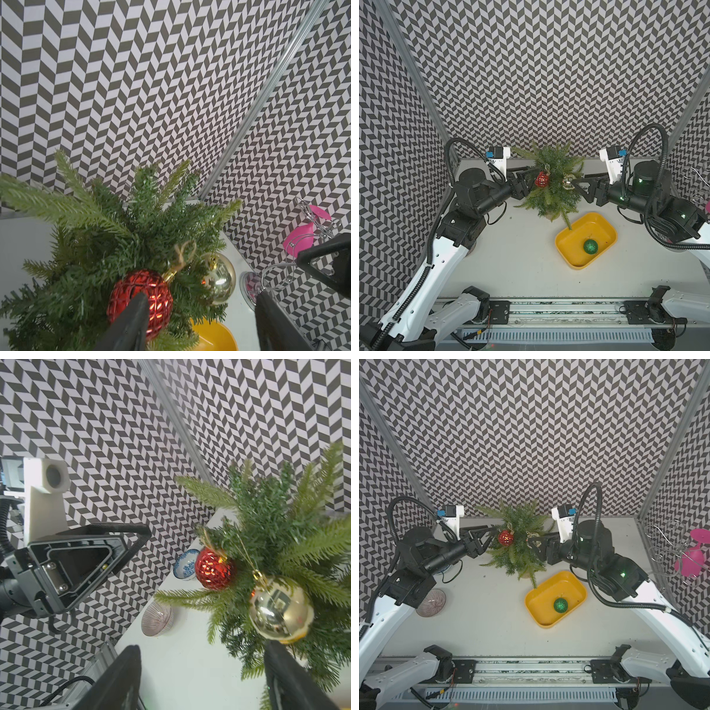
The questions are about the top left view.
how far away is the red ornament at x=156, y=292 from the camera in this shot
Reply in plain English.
6.3 inches from the camera.
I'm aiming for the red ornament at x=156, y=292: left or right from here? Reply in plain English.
That's left.
